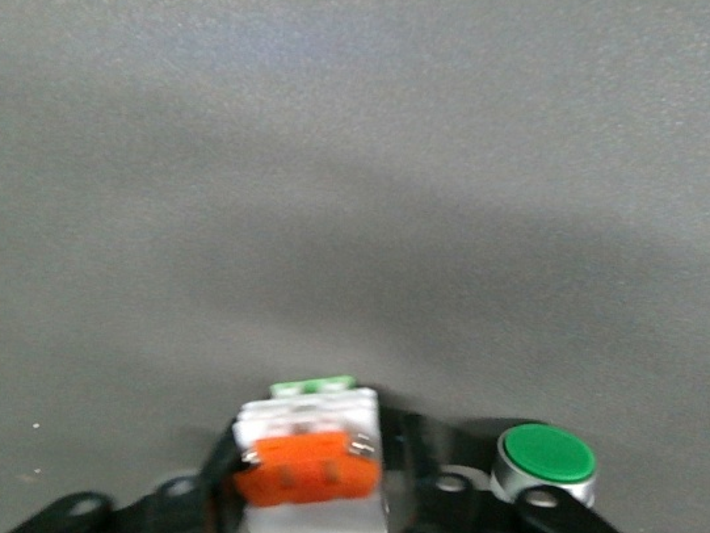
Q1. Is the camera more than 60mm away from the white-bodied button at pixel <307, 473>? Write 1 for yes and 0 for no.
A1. 1

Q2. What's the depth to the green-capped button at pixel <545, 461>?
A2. 135mm

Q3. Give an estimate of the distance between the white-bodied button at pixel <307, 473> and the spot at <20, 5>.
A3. 134mm

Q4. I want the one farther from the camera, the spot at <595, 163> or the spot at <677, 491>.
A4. the spot at <677, 491>

